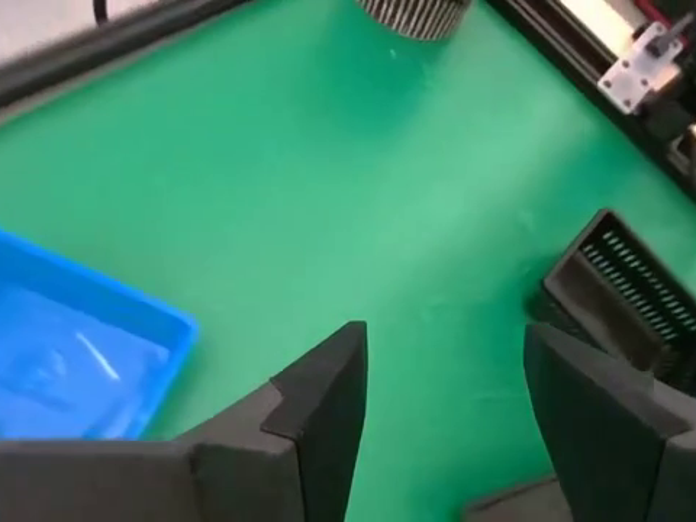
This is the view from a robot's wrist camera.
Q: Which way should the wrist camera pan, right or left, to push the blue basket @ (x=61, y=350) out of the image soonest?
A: right
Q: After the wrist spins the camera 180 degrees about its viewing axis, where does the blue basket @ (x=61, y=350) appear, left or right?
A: right
